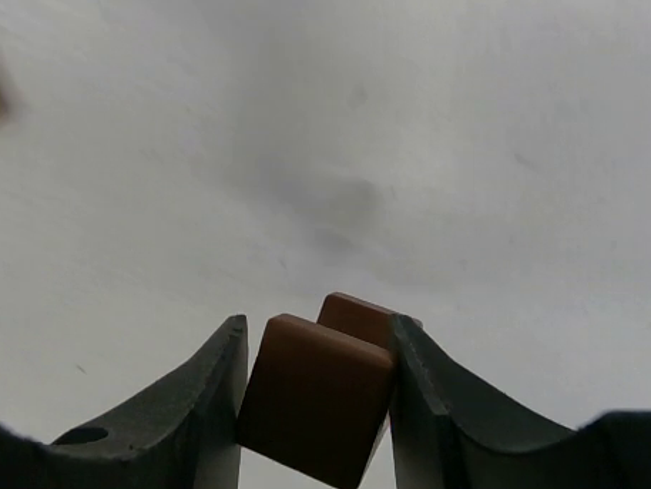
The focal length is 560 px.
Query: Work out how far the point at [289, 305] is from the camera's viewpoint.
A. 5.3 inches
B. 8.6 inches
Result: B
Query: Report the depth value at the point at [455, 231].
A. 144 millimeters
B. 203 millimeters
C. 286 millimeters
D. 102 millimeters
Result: B
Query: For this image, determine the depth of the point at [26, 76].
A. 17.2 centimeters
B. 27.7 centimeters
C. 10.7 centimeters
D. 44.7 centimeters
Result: A
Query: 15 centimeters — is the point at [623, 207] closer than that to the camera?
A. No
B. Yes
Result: A
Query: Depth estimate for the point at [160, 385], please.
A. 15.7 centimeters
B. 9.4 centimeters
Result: B
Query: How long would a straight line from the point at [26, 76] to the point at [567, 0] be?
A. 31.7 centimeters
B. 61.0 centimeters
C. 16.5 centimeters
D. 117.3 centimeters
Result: C
